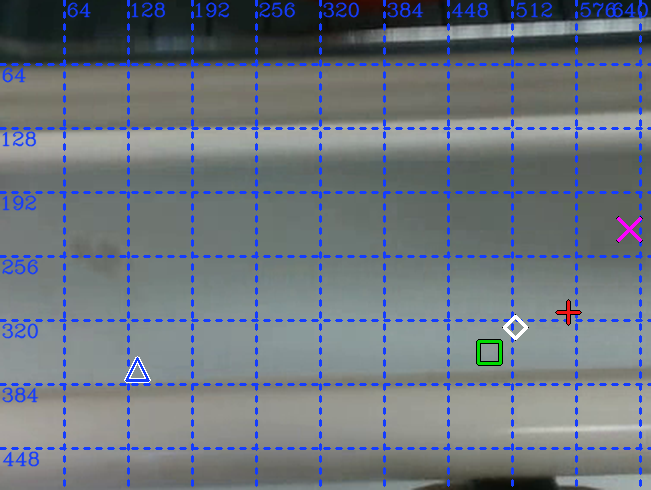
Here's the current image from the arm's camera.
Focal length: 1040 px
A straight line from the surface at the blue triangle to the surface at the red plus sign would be 15.7 centimeters long.
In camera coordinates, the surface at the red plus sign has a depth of 38.1 centimeters.
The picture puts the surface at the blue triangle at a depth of 36.8 centimeters.
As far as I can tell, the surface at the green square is 37.0 centimeters from the camera.
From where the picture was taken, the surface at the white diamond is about 37.7 centimeters away.
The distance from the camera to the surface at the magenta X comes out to 40.5 centimeters.
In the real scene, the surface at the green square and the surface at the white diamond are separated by 1.5 centimeters, point to point.
